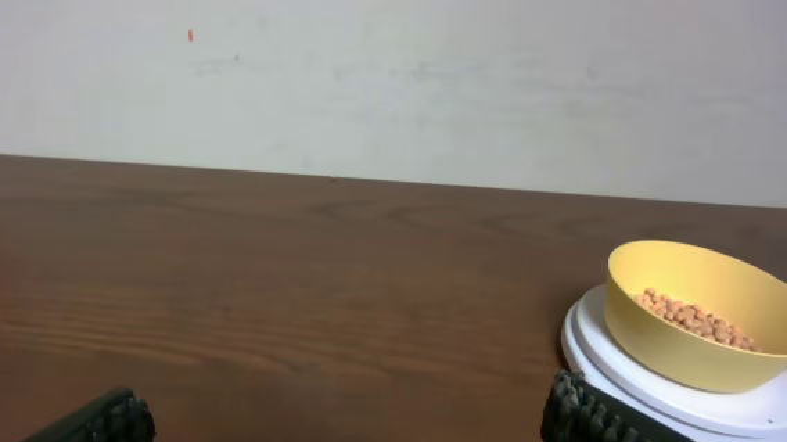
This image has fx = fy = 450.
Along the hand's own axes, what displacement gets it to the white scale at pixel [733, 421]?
right 0.225 m, down 0.131 m, forward 0.119 m
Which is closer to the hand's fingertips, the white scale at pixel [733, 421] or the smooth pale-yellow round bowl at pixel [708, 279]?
the white scale
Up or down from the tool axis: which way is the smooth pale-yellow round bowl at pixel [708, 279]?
down
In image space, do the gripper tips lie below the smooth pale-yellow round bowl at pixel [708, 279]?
yes
